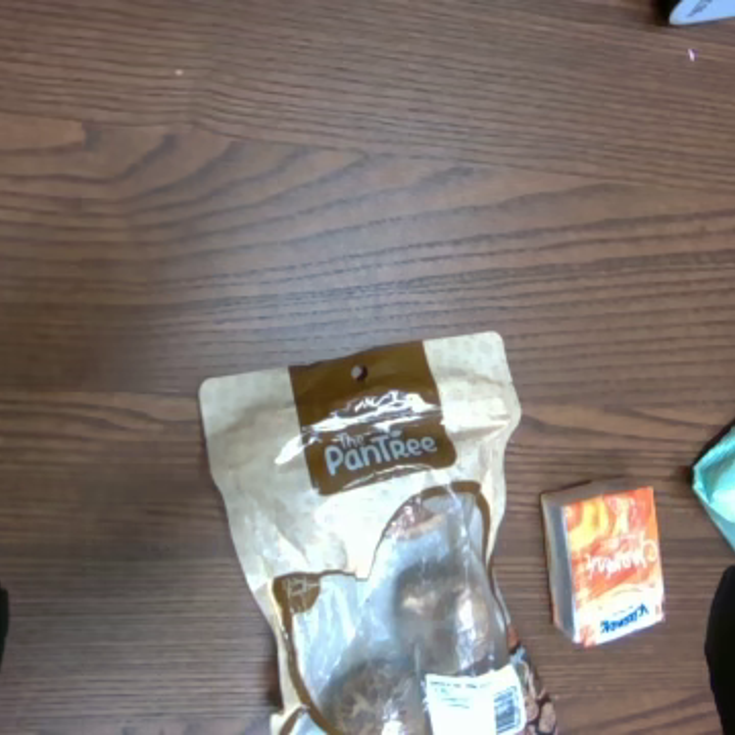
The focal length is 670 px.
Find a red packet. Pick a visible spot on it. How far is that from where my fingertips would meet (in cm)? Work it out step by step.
Where the fingertips would meet: pixel (338, 603), depth ≈ 9.5 cm
Red packet: pixel (599, 517), depth ≈ 33.2 cm
Ahead = object depth − fingertip depth = 33.2 − 9.5 = 23.7 cm
Right of the fingertips ≈ 12.8 cm
Down from the fingertips ≈ 4.1 cm
Total distance = √(ahead² + right² + down²) = √(23.7² + 12.8² + 4.1²) = 27.2 cm
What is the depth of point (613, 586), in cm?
33.4
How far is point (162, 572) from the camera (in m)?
0.316
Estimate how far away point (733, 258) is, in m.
0.369
